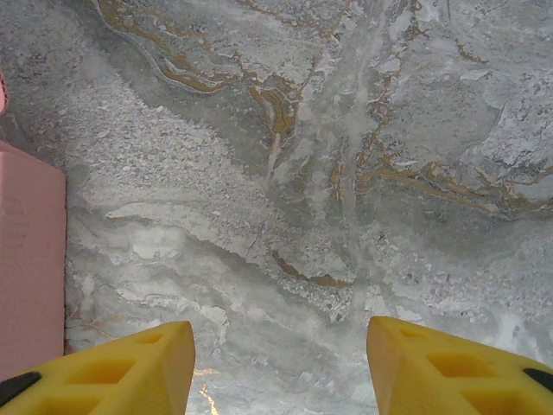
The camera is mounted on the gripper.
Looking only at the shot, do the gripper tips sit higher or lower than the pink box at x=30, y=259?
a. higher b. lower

b

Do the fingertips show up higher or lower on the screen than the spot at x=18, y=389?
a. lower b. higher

b

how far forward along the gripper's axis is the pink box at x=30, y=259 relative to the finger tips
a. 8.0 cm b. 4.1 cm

b

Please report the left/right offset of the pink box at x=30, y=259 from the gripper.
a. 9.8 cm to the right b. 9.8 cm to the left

b

